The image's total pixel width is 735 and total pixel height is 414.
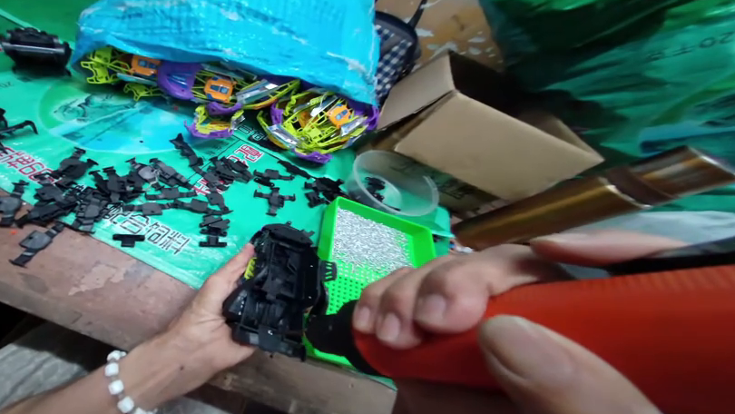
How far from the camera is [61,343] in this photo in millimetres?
245

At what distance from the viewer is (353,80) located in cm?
45.2

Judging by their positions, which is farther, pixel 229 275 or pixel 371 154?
pixel 371 154

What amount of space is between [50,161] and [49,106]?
12.8 cm

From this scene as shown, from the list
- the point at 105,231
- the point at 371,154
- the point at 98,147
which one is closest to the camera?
the point at 105,231

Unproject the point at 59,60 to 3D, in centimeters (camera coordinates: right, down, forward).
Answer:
(-43.9, -30.4, 28.7)

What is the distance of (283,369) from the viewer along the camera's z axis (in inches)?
9.94

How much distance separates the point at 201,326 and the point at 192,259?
0.10 metres

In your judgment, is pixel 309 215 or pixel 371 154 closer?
pixel 309 215

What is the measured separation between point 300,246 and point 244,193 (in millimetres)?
125

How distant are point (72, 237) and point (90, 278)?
0.06 metres

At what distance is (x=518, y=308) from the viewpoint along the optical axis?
0.12m

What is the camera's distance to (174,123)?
351 millimetres

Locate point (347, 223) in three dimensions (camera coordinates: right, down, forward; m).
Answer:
(-0.025, 0.030, 0.404)

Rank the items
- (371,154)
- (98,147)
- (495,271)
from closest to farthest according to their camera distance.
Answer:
(495,271)
(98,147)
(371,154)

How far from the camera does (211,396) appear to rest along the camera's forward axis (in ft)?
0.88

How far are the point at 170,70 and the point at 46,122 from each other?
0.604 ft

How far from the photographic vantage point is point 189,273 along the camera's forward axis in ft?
0.79

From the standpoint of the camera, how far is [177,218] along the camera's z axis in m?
0.27

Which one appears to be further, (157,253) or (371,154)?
(371,154)

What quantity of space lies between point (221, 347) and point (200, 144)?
0.34m

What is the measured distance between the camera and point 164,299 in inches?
8.45

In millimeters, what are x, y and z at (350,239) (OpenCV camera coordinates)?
(-21, 55, 391)
